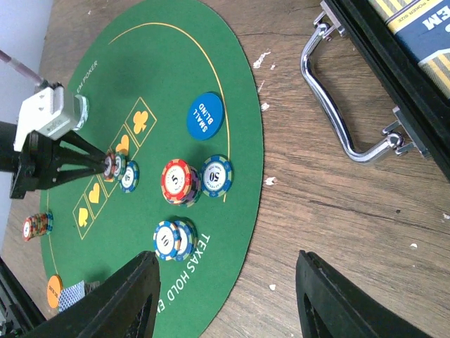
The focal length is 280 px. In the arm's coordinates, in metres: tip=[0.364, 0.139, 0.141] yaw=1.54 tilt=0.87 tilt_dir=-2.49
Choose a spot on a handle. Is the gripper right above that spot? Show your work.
Handle: at (392, 141)
Spot straight below the gripper: (333, 245)
Gap right in the picture ≈ 0.046 m
Gap up in the picture ≈ 0.062 m
Picture right, in the arm's axes = (cos(yaw), sin(yaw)) = (cos(1.54), sin(1.54)) = (0.031, 1.000)
Picture up, in the arm's axes = (-sin(yaw), cos(yaw)) = (-1.000, 0.031)
Move = gap right × picture right + gap up × picture up = 0.046 × (0.031, 1.000) + 0.062 × (-1.000, 0.031) = (-0.061, 0.048) m
Target = tip + move = (0.364, 0.139) + (-0.061, 0.048) = (0.303, 0.187) m
Distance to move = √((-0.061)² + 0.048²) = 0.078 m
Lined up (within 0.02 m)? 0.078 ≥ 0.02, so no
